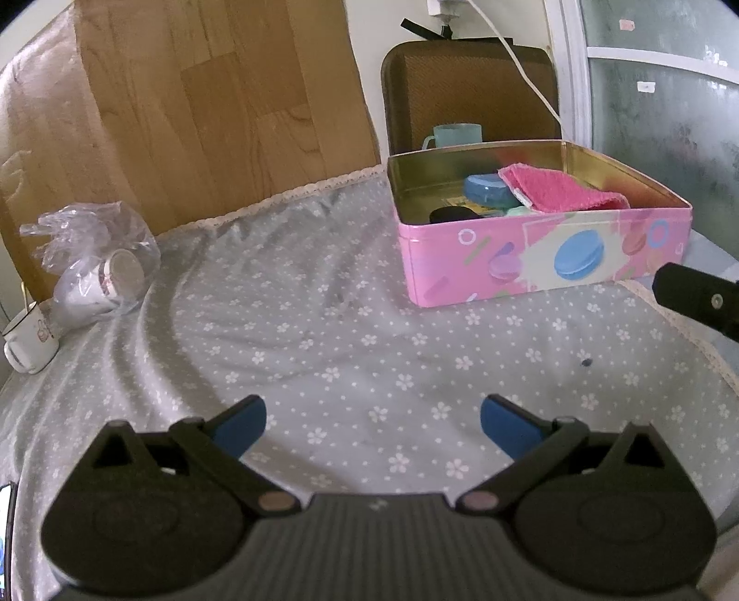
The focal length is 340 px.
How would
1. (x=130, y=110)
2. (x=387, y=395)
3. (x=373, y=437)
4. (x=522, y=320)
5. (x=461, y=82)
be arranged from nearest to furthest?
(x=373, y=437)
(x=387, y=395)
(x=522, y=320)
(x=130, y=110)
(x=461, y=82)

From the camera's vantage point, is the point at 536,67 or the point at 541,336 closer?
the point at 541,336

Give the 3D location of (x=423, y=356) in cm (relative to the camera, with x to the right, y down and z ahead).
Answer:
(3.1, 2.7, 23.3)

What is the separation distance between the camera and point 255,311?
1.055ft

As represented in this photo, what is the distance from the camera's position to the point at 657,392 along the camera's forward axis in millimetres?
167

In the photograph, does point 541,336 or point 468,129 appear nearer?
point 541,336

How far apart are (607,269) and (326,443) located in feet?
0.867

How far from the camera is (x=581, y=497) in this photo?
0.053 meters

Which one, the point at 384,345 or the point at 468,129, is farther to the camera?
the point at 468,129

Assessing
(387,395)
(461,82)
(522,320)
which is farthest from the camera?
(461,82)

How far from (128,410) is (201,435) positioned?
0.233m

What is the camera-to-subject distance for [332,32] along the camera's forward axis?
0.386 metres

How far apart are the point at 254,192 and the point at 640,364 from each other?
0.550 meters

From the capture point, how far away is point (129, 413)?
0.754 ft

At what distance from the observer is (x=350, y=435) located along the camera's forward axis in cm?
19.5

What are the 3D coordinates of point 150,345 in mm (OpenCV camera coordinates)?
(-224, 28, 284)

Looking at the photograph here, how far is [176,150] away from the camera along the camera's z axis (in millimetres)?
417

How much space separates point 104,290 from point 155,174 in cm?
19.7

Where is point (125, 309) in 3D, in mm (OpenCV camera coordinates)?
(-353, -10, 384)

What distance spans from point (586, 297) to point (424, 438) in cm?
18.0

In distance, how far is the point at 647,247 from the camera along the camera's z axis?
233 mm

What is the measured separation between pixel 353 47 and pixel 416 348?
1.563 ft

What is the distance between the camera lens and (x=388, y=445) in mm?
186
